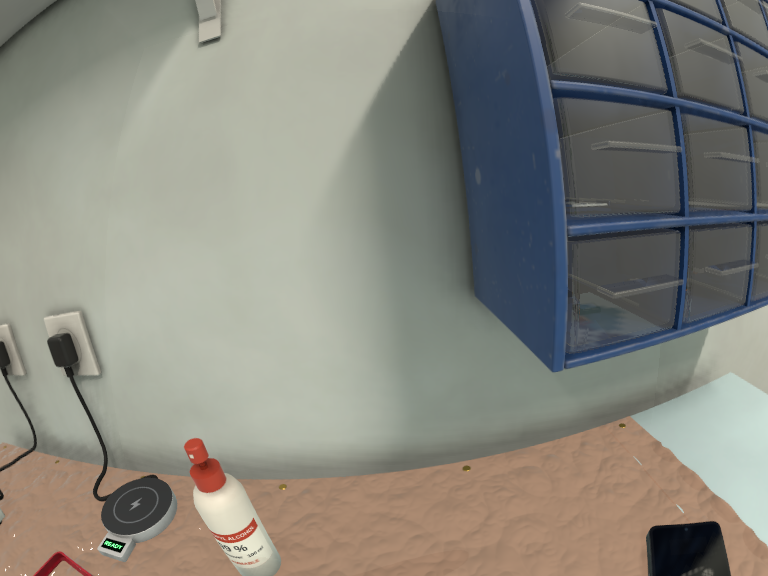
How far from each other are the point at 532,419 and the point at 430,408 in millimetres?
127

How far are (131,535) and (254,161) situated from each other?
1.266ft

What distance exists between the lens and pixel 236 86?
0.901 feet

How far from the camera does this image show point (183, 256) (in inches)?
12.25

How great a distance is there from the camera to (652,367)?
363 millimetres

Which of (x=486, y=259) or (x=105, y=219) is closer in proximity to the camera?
(x=486, y=259)

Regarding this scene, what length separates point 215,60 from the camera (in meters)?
0.266

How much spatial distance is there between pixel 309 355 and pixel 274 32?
1.042 ft

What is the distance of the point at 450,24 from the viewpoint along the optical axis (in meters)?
0.236

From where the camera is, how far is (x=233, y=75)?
0.891 ft

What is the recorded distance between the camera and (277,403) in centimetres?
35.2

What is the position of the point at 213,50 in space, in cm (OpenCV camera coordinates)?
(-16.6, -23.1, 26.3)

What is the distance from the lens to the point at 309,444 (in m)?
0.366

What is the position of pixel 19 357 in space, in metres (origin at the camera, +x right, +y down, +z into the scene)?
(-0.555, 0.106, 0.327)

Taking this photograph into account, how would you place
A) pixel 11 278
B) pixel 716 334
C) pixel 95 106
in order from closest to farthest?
1. pixel 95 106
2. pixel 11 278
3. pixel 716 334

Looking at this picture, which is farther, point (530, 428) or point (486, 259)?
point (530, 428)

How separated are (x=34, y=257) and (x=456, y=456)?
594mm

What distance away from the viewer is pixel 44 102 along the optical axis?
0.832 ft

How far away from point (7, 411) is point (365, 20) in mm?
836

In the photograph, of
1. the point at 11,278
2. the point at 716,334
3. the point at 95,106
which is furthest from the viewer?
the point at 716,334

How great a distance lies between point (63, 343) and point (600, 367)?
2.105ft

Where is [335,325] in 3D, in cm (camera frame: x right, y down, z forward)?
(-4.6, 3.6, 33.3)

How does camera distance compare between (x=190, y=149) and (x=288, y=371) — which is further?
(x=288, y=371)
